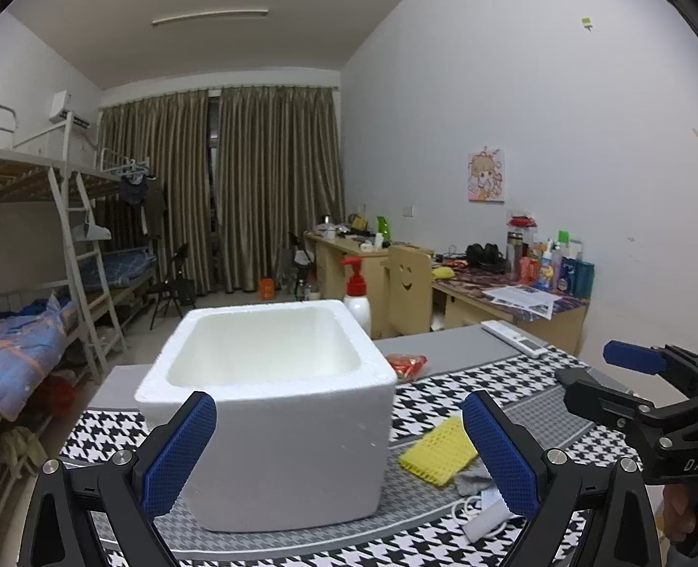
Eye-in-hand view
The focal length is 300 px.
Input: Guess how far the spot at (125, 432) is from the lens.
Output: 28.4 cm
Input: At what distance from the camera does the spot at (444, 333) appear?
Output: 64.5 cm
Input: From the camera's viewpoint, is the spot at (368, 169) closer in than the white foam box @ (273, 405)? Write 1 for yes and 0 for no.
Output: 0
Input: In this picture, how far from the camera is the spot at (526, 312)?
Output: 78.7 cm
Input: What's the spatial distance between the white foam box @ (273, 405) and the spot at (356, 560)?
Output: 16.4 cm
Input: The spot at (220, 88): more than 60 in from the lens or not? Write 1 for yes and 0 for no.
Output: 1
